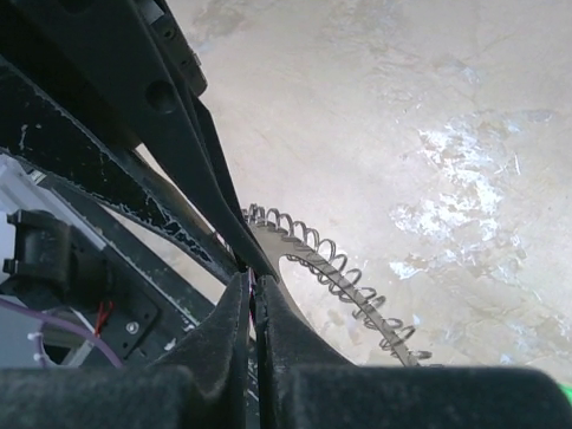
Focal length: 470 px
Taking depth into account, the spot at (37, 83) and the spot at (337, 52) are 19.3 in apart.
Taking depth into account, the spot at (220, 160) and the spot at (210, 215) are 1.7 in apart.
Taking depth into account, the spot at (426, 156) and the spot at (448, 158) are 0.8 in apart.
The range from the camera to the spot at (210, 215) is 5.8 in.
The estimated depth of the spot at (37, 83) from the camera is 4.2 in.
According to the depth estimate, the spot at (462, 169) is 17.9 in from the camera.
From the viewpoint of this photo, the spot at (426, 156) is 18.6 in away.
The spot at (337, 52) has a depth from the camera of 21.9 in.
